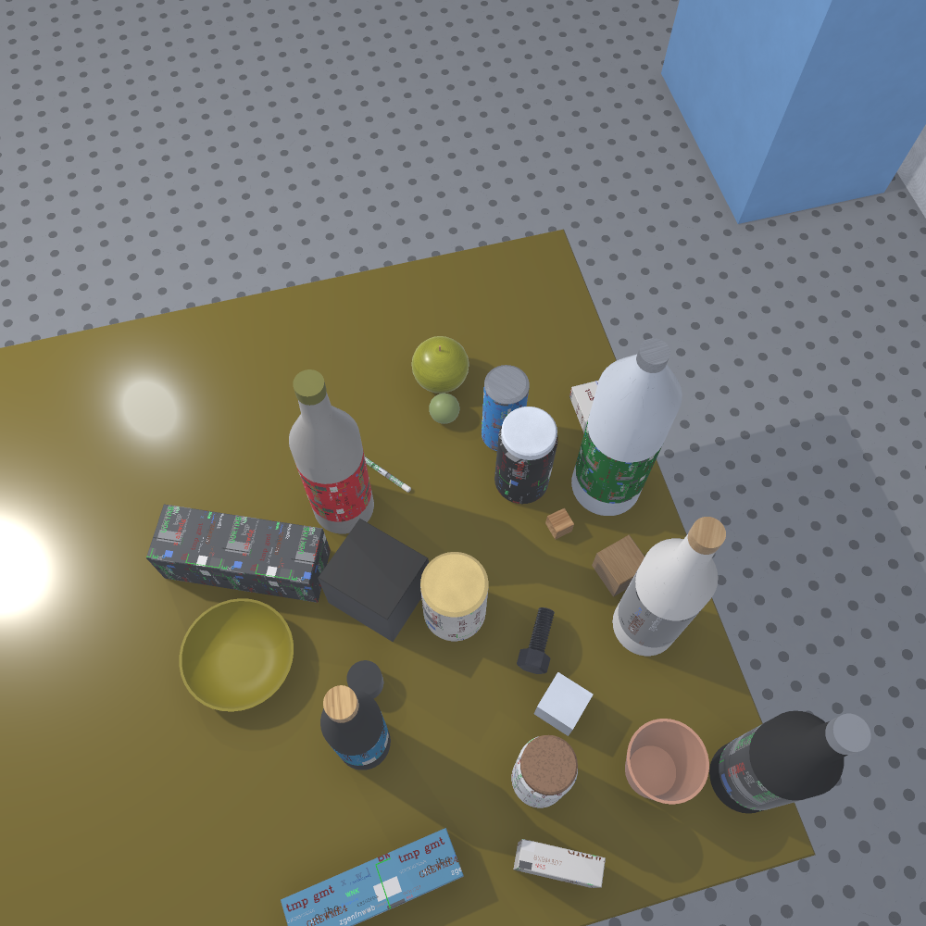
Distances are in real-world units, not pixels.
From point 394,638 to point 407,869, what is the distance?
0.252 metres

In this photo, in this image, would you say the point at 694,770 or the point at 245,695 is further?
the point at 245,695

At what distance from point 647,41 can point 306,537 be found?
1932mm

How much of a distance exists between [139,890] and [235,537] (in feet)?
1.250

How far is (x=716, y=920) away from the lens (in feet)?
4.887

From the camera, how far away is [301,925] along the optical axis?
896mm

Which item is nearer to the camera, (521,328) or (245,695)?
(245,695)

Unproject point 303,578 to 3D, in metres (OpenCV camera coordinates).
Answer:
(-0.180, 0.130, 1.014)

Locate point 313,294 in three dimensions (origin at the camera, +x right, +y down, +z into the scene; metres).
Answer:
(-0.211, -0.237, 1.272)

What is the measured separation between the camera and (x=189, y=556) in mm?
1023

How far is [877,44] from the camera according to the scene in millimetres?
1717

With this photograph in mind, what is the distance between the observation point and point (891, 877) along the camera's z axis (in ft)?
4.987

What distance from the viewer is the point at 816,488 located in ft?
6.005

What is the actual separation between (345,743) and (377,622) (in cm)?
17.9

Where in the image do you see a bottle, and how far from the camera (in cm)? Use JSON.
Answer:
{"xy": [355, 728], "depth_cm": 84.4}

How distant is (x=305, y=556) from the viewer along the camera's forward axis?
1025 mm

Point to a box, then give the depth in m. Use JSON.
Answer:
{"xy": [559, 864], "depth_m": 0.890}

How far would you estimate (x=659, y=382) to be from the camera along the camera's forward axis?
0.890 meters

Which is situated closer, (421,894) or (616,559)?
(421,894)
